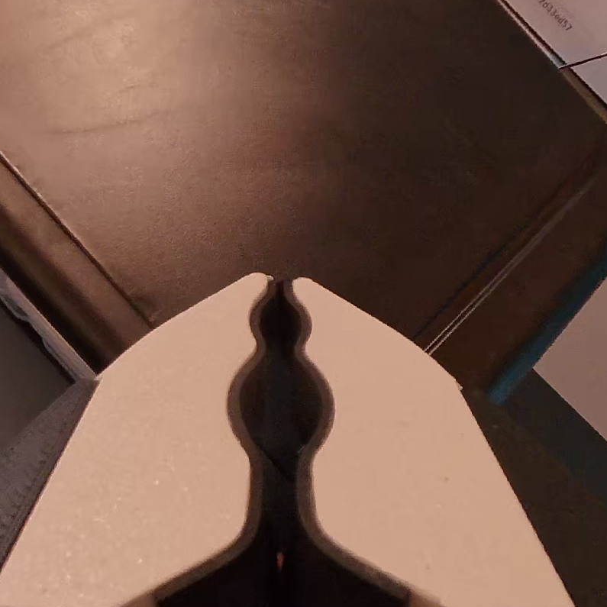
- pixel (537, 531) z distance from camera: 74 mm
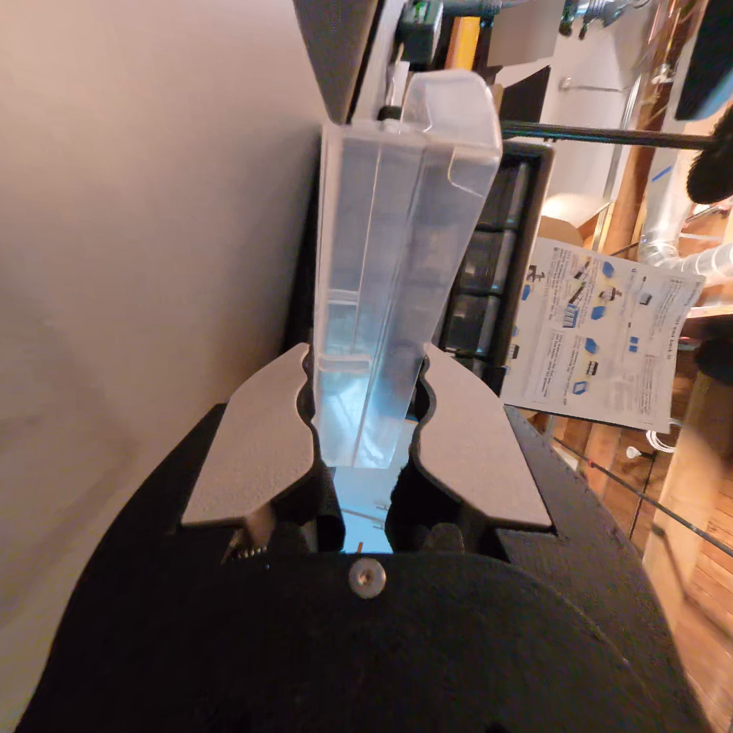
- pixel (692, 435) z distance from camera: 2510 mm
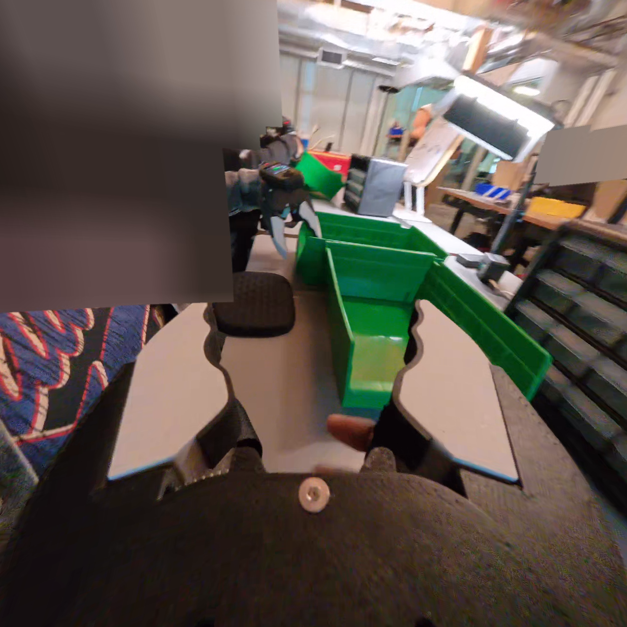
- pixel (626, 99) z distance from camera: 3778 mm
